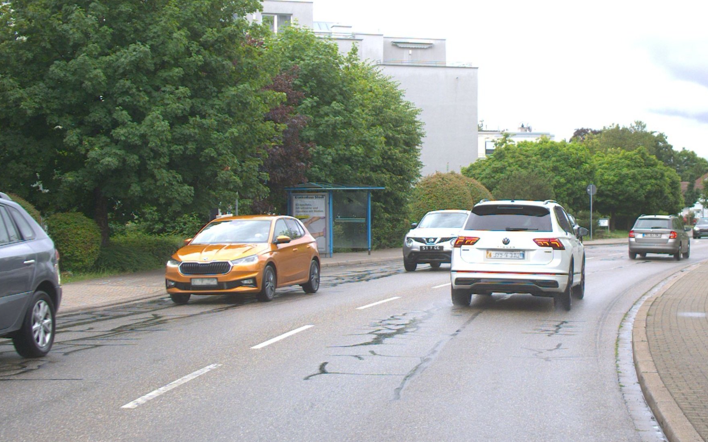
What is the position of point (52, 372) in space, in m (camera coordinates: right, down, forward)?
(-2.80, 1.40, 12.87)

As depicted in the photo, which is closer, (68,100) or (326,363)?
(326,363)

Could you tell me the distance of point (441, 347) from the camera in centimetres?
1527

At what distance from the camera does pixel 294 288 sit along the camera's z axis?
23.6 meters

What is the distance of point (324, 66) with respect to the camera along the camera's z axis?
47.3m

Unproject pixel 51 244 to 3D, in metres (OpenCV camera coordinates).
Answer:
(-3.08, 0.23, 14.09)

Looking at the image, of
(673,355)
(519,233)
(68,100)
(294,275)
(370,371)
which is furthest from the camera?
(68,100)

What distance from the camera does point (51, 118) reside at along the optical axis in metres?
33.2

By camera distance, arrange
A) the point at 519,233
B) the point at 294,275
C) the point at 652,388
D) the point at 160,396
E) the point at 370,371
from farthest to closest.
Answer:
the point at 294,275 → the point at 519,233 → the point at 370,371 → the point at 652,388 → the point at 160,396

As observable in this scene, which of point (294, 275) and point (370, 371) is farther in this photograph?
point (294, 275)

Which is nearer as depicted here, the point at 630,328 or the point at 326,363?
the point at 326,363

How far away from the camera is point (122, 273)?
32.2 meters

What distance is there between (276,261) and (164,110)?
1011 centimetres

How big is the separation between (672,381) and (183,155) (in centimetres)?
2159

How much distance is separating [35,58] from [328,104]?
17953 mm

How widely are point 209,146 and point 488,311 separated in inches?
543

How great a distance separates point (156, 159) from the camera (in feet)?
105

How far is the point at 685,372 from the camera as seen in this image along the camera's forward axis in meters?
13.1

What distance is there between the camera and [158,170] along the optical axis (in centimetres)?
3223

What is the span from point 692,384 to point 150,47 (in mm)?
21140

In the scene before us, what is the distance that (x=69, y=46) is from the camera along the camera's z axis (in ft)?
105

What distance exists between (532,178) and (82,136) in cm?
4352

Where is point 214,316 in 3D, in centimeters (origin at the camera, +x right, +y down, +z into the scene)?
(-199, 135, 1972)
